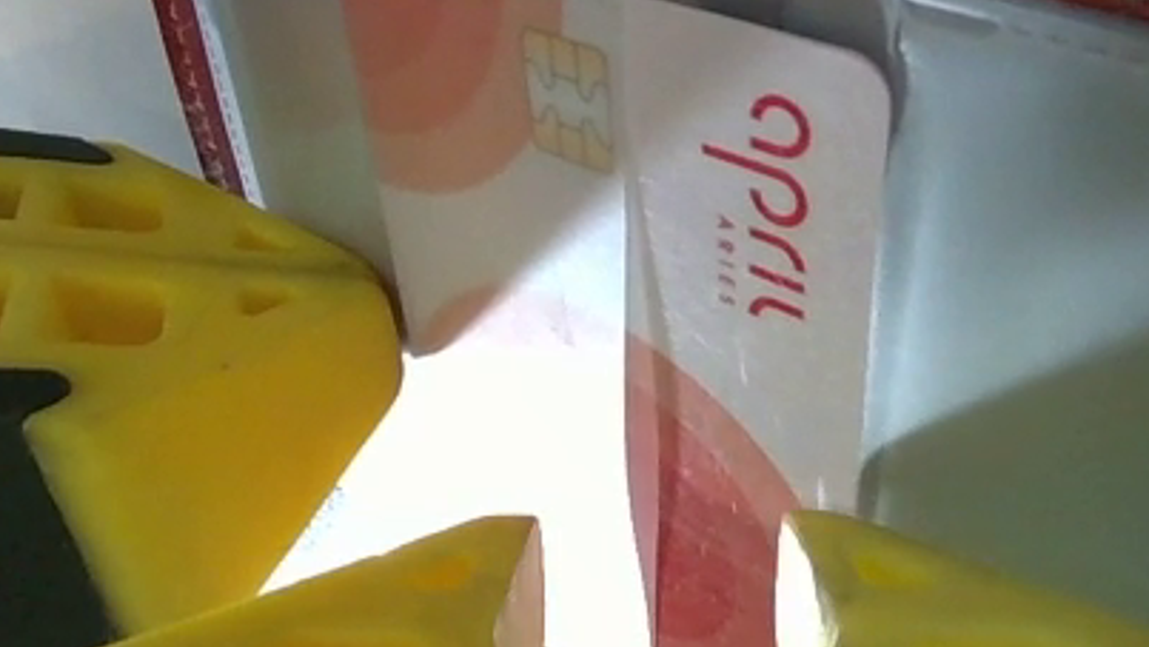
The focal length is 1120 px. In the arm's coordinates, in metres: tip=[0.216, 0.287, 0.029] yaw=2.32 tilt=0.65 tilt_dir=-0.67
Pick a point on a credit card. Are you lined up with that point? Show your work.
Credit card: at (708, 226)
Spot straight below the gripper: (738, 485)
Gap right in the picture: about -0.005 m
Gap up in the picture: about 0.027 m
Picture right, in the arm's axes = (cos(yaw), sin(yaw)) = (cos(2.32), sin(2.32)) = (-0.681, 0.732)
Picture up, in the arm's axes = (-sin(yaw), cos(yaw)) = (-0.732, -0.681)
Move = gap right * picture right + gap up * picture up = -0.005 * (-0.681, 0.732) + 0.027 * (-0.732, -0.681) = (-0.016, -0.022) m
Goal = tip + move = (0.216, 0.287) + (-0.016, -0.022) = (0.200, 0.265) m
Distance to move = sqrt((-0.016)^2 + (-0.022)^2) = 0.027 m
Lined up (within 0.02 m)? 0.027 >= 0.02, so no
